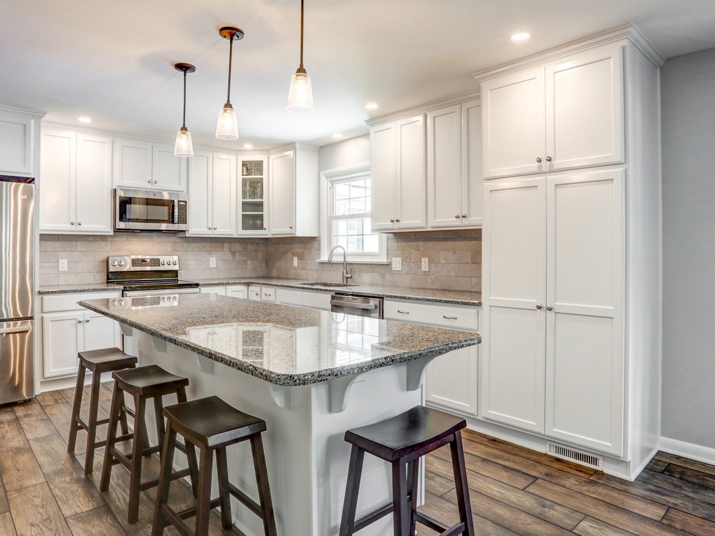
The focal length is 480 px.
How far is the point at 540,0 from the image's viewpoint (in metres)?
2.22

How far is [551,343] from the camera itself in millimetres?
2763

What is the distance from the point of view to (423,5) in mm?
2272

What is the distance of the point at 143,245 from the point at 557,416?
424 cm

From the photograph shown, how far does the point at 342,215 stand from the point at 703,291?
3166mm

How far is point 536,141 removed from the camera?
2806mm

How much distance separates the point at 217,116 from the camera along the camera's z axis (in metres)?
4.07

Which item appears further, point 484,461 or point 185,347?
point 484,461

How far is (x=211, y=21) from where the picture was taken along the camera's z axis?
7.99 ft

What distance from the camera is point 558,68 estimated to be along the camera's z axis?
8.90 ft

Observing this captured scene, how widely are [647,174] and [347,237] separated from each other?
2.86 metres

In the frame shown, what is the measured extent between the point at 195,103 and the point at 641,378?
356 centimetres

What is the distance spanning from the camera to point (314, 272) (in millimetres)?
5270

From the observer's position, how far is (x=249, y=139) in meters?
4.88

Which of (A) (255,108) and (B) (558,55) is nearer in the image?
(B) (558,55)

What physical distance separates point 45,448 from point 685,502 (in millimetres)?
3492

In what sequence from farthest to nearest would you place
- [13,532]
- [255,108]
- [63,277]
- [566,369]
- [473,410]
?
[63,277], [255,108], [473,410], [566,369], [13,532]

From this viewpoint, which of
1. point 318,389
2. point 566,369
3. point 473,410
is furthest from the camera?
point 473,410

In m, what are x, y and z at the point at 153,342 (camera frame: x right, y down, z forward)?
(-1.16, 0.42, 2.75)

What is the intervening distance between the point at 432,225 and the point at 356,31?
161 centimetres

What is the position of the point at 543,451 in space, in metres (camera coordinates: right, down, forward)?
(1.11, 1.10, 2.86)

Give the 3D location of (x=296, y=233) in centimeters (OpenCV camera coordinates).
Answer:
(-63, -37, 503)

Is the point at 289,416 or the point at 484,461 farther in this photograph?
the point at 484,461
